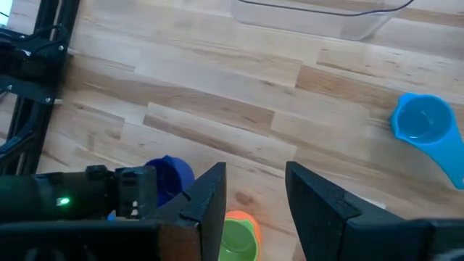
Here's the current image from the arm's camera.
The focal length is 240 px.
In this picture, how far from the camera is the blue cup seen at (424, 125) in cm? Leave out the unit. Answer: 31.2
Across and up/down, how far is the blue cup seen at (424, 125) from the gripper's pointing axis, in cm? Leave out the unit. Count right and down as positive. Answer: (+24.1, +4.7)
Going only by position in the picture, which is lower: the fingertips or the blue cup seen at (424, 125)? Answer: the fingertips
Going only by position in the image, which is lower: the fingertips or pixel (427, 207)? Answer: pixel (427, 207)
